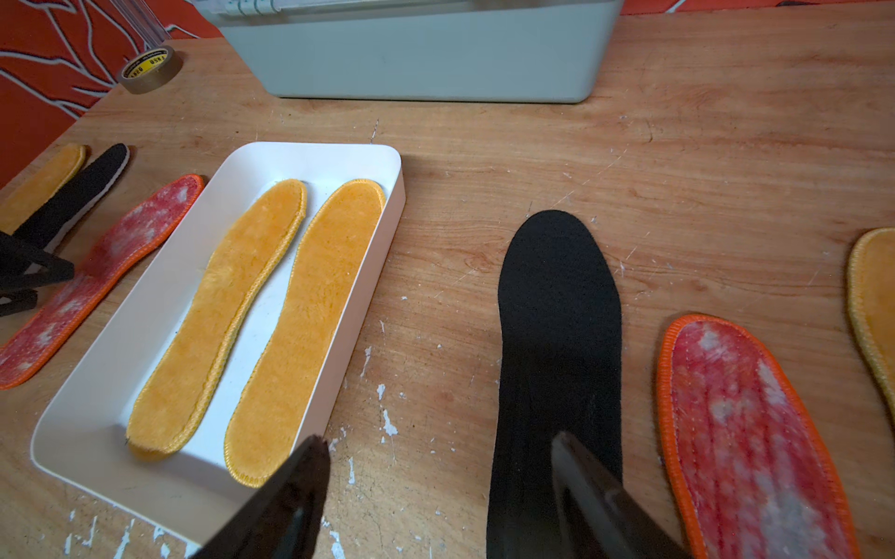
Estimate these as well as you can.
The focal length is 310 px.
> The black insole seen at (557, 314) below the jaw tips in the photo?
no
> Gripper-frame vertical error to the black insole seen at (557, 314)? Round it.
down by 3 cm
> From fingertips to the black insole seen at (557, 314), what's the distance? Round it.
15 cm
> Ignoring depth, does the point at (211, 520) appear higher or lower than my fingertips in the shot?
lower
